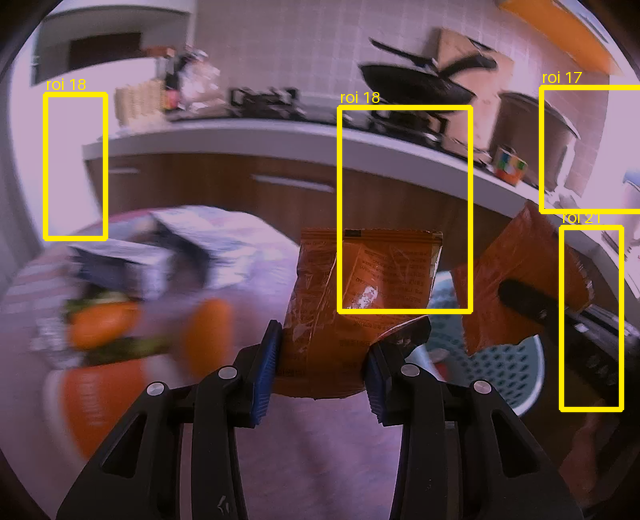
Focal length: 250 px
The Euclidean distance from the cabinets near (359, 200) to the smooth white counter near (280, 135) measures 17.6 cm.
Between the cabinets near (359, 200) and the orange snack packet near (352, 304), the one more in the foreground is the orange snack packet.
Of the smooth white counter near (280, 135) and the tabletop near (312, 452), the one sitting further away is the smooth white counter.
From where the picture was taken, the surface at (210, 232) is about 24.3 cm away.
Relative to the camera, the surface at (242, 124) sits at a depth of 37.4 cm.
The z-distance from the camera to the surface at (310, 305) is 11.0 cm.
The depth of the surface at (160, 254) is 20.5 cm.
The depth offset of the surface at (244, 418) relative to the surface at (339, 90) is -68.2 cm.
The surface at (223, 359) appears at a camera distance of 16.8 cm.
